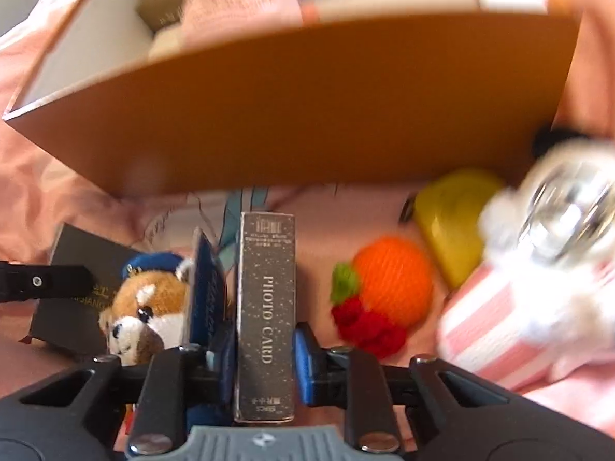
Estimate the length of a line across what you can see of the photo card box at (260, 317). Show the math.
Real span: about 2.0 cm
Edges: (237, 317), (296, 318)
Apparent span = sqrt((296 - 237)^2 + (318 - 317)^2) = 59 px
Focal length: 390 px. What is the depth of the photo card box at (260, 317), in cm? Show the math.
Distance from the camera = focal length * real span / apparent span = 390 * 2.0 / 59 = 13.2 cm
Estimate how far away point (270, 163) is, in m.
0.209
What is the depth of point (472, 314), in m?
0.132
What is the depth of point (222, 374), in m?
0.092
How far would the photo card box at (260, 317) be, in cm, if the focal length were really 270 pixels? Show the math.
Distance from the camera = focal length * real span / apparent span = 270 * 2.0 / 59 = 9.2 cm
